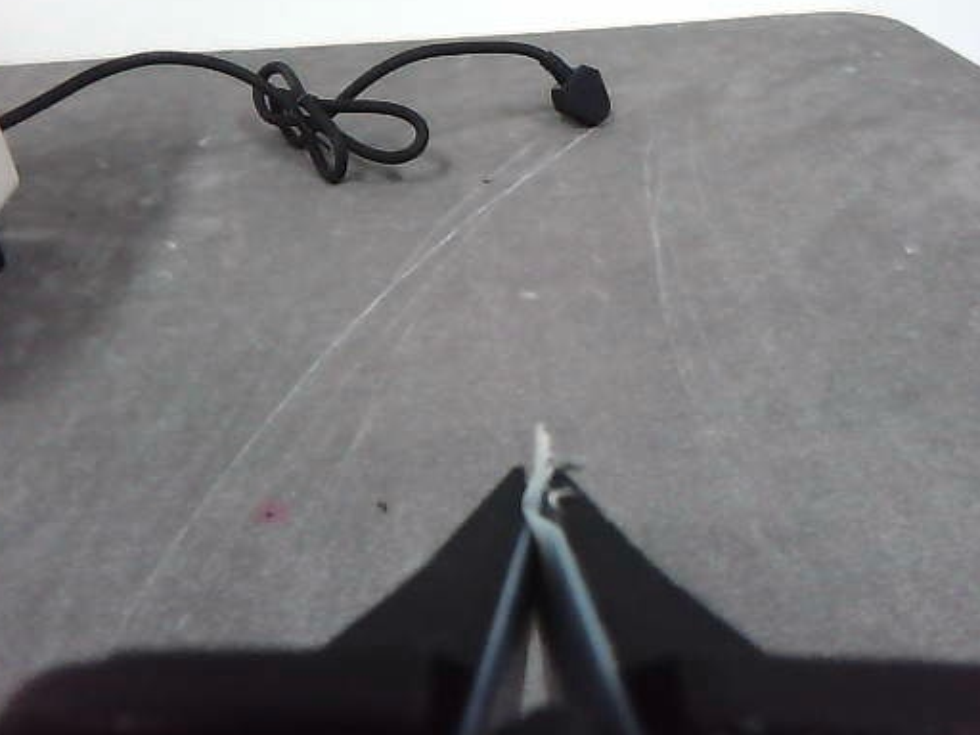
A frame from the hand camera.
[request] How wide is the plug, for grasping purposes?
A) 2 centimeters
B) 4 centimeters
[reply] B)
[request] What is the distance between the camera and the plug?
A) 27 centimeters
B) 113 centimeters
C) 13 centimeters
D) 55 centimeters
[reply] D)
